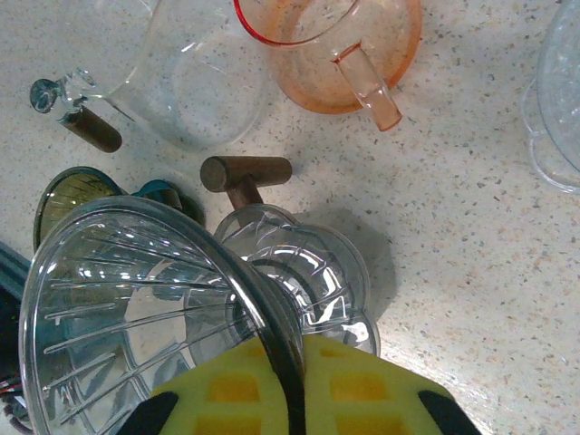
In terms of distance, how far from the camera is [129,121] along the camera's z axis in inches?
13.28

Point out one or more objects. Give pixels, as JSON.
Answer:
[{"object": "clear ribbed plastic dripper", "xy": [136, 308]}]

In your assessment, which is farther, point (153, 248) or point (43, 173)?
point (43, 173)

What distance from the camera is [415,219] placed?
233 millimetres

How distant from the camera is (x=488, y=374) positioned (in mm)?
218

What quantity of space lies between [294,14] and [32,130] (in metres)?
0.331

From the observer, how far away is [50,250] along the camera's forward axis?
0.115 metres

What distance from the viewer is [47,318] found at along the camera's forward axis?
0.416 ft

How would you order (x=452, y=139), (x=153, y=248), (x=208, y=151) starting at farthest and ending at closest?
(x=208, y=151) > (x=452, y=139) > (x=153, y=248)

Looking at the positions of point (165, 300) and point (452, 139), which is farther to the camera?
point (452, 139)

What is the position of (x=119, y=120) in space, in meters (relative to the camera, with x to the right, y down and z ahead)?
(-0.167, -0.098, 0.342)

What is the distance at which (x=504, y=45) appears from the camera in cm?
21.0

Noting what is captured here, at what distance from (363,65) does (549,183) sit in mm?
129

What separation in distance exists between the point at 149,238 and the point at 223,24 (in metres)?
0.241

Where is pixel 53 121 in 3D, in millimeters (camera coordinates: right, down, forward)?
(-260, -109, 384)

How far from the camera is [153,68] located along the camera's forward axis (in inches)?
12.72

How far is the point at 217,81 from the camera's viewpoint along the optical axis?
29.5cm
